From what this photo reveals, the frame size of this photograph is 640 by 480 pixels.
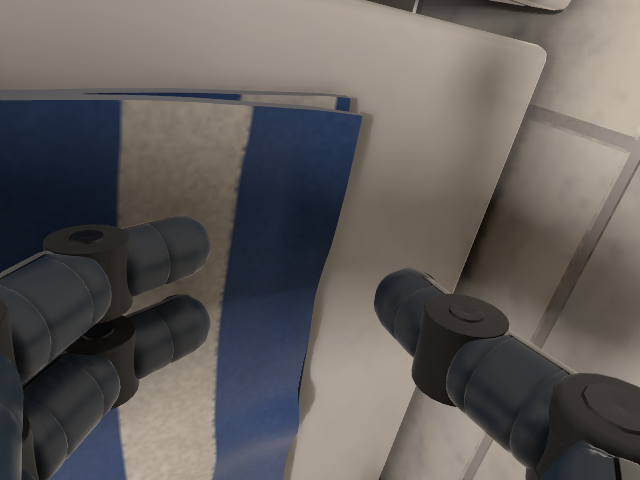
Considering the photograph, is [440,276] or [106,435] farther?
[440,276]

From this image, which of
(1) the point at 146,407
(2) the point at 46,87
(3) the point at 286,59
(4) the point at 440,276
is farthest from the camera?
(4) the point at 440,276

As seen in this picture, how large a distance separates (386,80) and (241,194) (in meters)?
0.07

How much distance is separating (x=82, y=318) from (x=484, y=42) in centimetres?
18.0

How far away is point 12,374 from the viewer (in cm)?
6.6

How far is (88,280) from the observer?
3.54 inches

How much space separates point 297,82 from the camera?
0.501ft

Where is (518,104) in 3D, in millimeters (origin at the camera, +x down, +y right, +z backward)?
(-64, 94, -226)

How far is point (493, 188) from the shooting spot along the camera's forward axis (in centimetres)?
25.0

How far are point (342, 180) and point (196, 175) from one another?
5.0 centimetres

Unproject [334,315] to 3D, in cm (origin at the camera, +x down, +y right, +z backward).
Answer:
(3.5, 0.7, -22.4)

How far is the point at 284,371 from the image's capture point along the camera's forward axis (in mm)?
204

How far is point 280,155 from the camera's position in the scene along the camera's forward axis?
0.15 meters

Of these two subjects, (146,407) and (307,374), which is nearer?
(146,407)

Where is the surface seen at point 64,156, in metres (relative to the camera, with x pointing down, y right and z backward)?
(-0.020, -0.061, -0.114)

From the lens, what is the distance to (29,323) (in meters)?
0.08

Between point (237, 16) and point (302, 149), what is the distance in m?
0.04

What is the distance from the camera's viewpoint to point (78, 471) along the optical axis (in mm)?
167

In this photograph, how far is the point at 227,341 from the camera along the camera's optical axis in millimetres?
178

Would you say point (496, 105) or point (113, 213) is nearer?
point (113, 213)

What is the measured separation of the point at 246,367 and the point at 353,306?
0.203ft

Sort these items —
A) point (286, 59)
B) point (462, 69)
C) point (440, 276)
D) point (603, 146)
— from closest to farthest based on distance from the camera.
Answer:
point (286, 59) < point (462, 69) < point (603, 146) < point (440, 276)

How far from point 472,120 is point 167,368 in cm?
16.2
